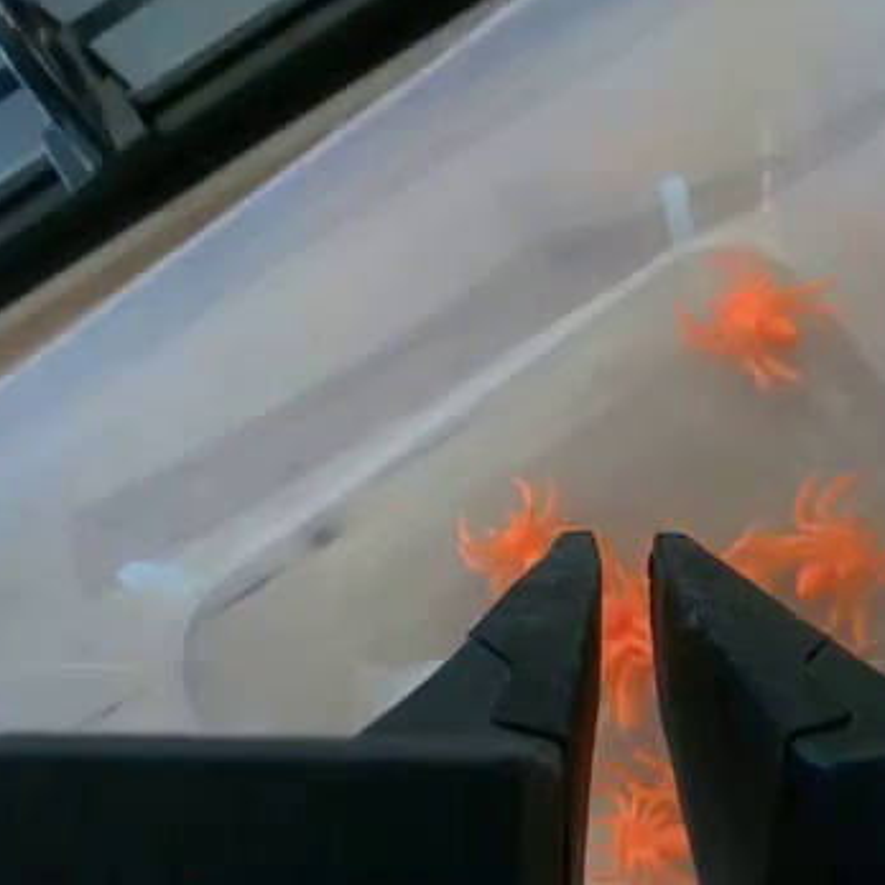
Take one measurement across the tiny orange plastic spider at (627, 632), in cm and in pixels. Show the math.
True span: about 3.2 cm
Edges: (627, 572), (627, 728)
Span in pixels = 728 - 572 = 156 px
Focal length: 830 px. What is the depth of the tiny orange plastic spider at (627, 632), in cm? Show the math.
Distance from the camera = focal length * true span / span in pixels = 830 * 3.2 / 156 = 17.0 cm
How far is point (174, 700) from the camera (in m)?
0.196
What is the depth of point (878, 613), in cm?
16.4
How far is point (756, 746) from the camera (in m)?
0.066
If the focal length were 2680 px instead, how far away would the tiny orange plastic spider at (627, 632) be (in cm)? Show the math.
Distance from the camera = focal length * true span / span in pixels = 2680 * 3.2 / 156 = 55.0 cm
